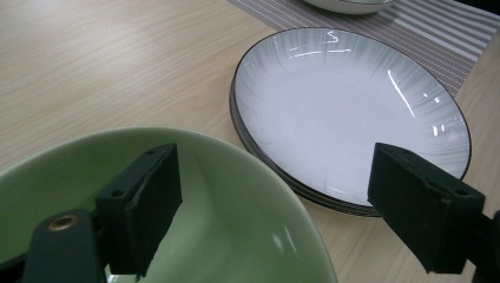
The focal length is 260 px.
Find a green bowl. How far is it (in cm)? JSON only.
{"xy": [243, 238], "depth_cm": 12.4}
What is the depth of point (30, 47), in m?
0.243
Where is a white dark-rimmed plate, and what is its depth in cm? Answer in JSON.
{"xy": [331, 94], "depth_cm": 23.1}
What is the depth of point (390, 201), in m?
0.084
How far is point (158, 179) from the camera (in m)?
0.076
